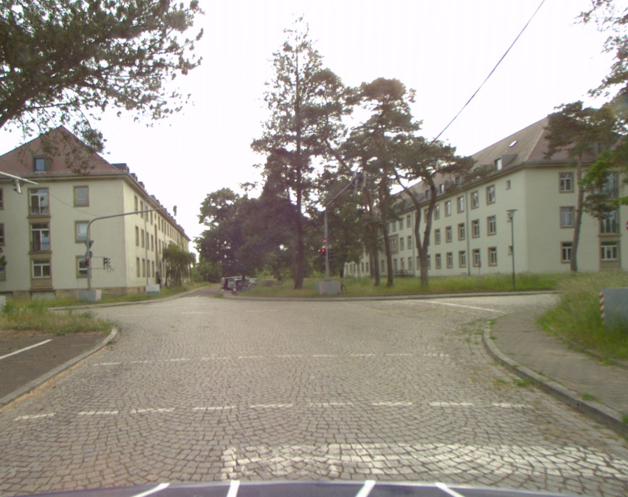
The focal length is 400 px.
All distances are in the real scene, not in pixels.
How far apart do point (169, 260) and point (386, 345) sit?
53100mm

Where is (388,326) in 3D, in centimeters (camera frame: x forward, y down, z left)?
(1312, 248, -219)

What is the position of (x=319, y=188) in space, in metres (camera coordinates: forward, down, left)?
(31.07, -4.39, -0.04)

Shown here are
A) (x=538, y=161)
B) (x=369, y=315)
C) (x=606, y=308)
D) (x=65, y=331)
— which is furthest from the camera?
(x=538, y=161)

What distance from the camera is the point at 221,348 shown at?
9049 mm

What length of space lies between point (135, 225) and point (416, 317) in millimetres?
34103

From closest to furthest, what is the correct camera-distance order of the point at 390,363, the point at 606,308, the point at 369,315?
1. the point at 390,363
2. the point at 606,308
3. the point at 369,315

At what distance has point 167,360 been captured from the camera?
7789 mm

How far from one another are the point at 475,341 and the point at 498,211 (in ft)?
140

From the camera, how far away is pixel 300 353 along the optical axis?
8.44 metres

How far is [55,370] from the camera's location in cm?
674

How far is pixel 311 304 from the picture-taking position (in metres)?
22.4

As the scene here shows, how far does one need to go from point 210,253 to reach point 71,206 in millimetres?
15903

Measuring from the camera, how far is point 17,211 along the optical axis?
34.5 meters

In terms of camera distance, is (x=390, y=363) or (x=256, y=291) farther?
(x=256, y=291)

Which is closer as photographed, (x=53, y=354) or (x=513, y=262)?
(x=53, y=354)

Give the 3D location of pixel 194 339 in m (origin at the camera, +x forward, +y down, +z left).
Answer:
(10.46, 2.50, 3.34)

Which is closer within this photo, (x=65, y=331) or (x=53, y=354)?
(x=53, y=354)

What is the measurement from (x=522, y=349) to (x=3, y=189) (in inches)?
1709

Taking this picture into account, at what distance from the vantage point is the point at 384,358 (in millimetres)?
8071

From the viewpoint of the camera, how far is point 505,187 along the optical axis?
48.7m

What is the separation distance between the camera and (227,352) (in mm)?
8582

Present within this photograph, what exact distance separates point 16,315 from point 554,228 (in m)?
47.7
